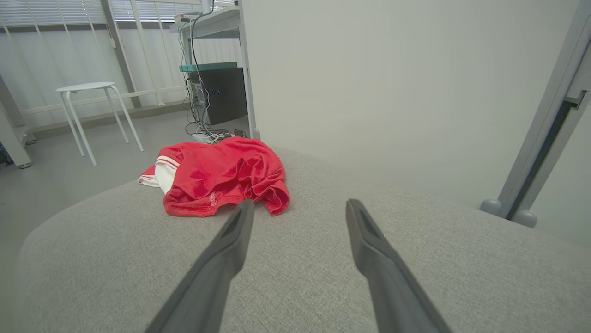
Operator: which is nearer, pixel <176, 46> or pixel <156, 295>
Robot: pixel <156, 295>
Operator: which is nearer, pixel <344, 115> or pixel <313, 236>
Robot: pixel <313, 236>
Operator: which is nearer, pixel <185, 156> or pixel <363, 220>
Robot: pixel <363, 220>
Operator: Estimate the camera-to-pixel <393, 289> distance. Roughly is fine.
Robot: around 6 centimeters
